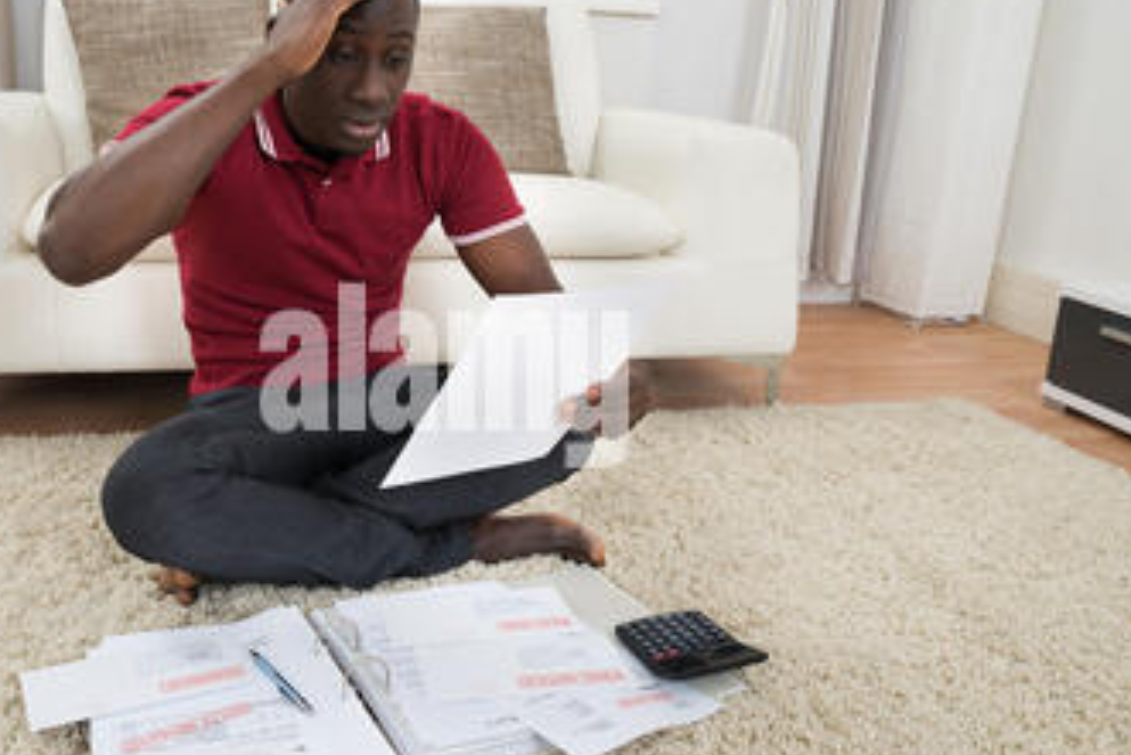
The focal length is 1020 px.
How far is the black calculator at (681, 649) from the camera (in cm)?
117.8
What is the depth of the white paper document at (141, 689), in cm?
110.5
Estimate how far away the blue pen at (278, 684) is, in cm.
108.5
